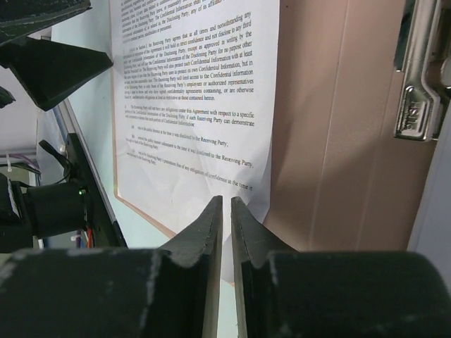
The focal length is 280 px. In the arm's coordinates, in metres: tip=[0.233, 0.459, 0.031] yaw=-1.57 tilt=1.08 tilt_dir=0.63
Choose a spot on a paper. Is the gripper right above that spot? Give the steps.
Paper: pixel (196, 60)
Going straight down, the gripper lands at: (248, 197)
Offset right in the image ≈ -0.040 m
Offset up in the image ≈ 0.086 m
Image right, in the arm's axes = (cos(yaw), sin(yaw)) = (cos(-1.57), sin(-1.57)) = (0.001, -1.000)
Image up, in the arm's axes = (-sin(yaw), cos(yaw)) = (1.000, 0.001)
Move = offset right × image right + offset up × image up = -0.040 × (0.001, -1.000) + 0.086 × (1.000, 0.001) = (0.086, 0.040) m
Goal = tip + move = (0.233, 0.459) + (0.086, 0.040) = (0.319, 0.499) m
Distance to move = √(0.086² + 0.040²) = 0.095 m
Lined up (within 0.02 m)? 0.095 ≥ 0.02, so no
